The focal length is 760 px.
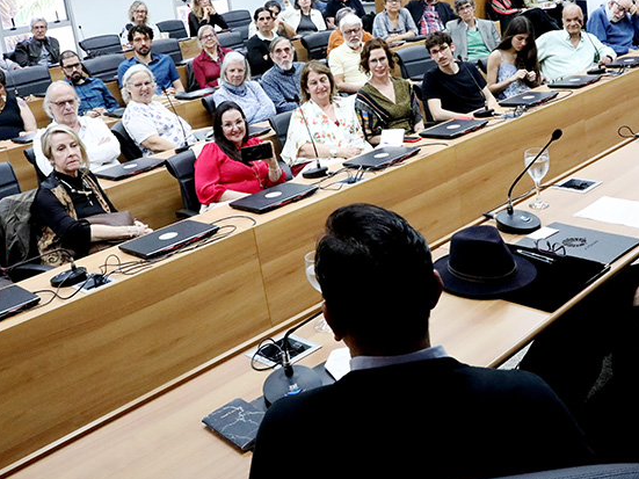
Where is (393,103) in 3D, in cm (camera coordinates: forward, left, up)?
(463, -46, 84)

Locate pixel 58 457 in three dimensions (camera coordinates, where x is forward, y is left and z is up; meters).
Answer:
(1.81, 0.58, -0.49)

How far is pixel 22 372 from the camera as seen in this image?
2363mm

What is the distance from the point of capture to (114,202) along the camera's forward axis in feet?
13.4

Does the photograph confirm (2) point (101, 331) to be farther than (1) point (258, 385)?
Yes

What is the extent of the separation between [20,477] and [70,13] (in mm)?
10922

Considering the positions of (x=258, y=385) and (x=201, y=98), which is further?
(x=201, y=98)

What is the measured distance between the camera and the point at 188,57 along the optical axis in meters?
9.51

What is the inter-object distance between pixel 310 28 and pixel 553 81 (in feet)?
17.9

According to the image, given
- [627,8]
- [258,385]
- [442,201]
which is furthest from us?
[627,8]

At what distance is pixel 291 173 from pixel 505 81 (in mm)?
1995

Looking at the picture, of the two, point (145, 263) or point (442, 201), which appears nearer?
point (145, 263)

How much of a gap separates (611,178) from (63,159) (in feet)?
7.93

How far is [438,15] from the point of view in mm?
8839

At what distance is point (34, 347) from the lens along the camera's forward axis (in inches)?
93.4

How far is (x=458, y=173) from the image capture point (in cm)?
377

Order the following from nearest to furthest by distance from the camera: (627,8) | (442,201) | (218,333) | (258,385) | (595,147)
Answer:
(258,385) < (218,333) < (442,201) < (595,147) < (627,8)

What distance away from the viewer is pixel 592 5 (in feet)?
38.0

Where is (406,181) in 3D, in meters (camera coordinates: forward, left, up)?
(3.47, -0.40, 0.27)

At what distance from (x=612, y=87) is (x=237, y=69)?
2.62 m

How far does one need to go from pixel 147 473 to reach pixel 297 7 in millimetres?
9829

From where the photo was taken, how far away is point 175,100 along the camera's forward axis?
243 inches

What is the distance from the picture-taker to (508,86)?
17.0 feet
